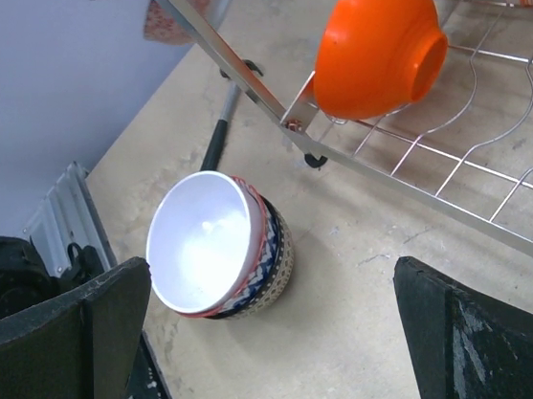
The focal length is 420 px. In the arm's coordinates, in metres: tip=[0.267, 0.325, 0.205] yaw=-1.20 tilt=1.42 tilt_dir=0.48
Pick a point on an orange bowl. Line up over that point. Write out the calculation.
Orange bowl: pixel (383, 47)
Going straight down, the gripper lands at: (426, 351)
Gap right in the picture ≈ 0.036 m (measured in the arm's xy plane; from this camera angle, the point appears left of the landing spot)
Gap up in the picture ≈ 0.162 m
Picture right, in the arm's axes = (cos(yaw), sin(yaw)) = (cos(-1.20), sin(-1.20)) = (0.362, -0.932)
Picture up, in the arm's axes = (-sin(yaw), cos(yaw)) = (0.932, 0.362)
Move = gap right × picture right + gap up × picture up = 0.036 × (0.362, -0.932) + 0.162 × (0.932, 0.362) = (0.164, 0.025) m
New position = tip + move = (0.267, 0.325) + (0.164, 0.025) = (0.431, 0.350) m
Length of the move = √(0.164² + 0.025²) = 0.166 m
Lined up to begin with (within 0.02 m)? 0.166 ≥ 0.02, so no
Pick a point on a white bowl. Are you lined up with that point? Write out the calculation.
White bowl: pixel (205, 233)
Going straight down, the gripper lands at: (426, 351)
Gap right in the picture ≈ -0.155 m
Gap up in the picture ≈ 0.105 m
Picture right, in the arm's axes = (cos(yaw), sin(yaw)) = (cos(-1.20), sin(-1.20)) = (0.362, -0.932)
Picture up, in the arm's axes = (-sin(yaw), cos(yaw)) = (0.932, 0.362)
Move = gap right × picture right + gap up × picture up = -0.155 × (0.362, -0.932) + 0.105 × (0.932, 0.362) = (0.042, 0.182) m
New position = tip + move = (0.267, 0.325) + (0.042, 0.182) = (0.309, 0.507) m
Length of the move = √(0.042² + 0.182²) = 0.187 m
Lined up (within 0.02 m)? 0.187 ≥ 0.02, so no
